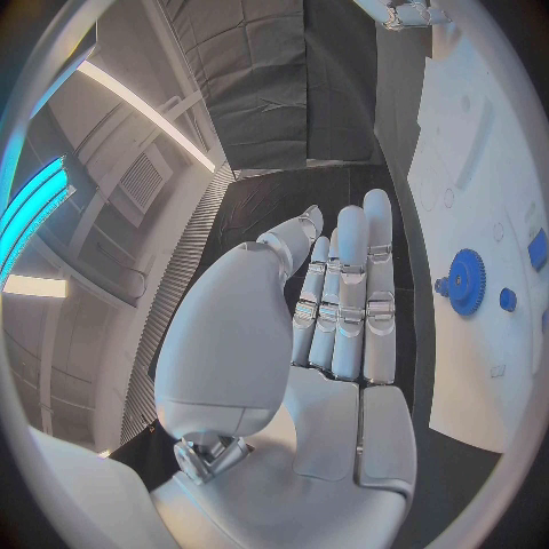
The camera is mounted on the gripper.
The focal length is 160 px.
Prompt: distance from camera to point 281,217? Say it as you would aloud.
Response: ninety-six centimetres

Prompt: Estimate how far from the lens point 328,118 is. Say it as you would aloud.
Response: seventy-seven centimetres

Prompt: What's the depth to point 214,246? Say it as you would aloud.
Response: one hundred seven centimetres

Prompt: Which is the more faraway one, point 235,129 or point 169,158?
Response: point 169,158

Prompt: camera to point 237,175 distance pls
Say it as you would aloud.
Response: one hundred forty centimetres

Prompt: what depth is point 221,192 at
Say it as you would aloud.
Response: one hundred forty centimetres

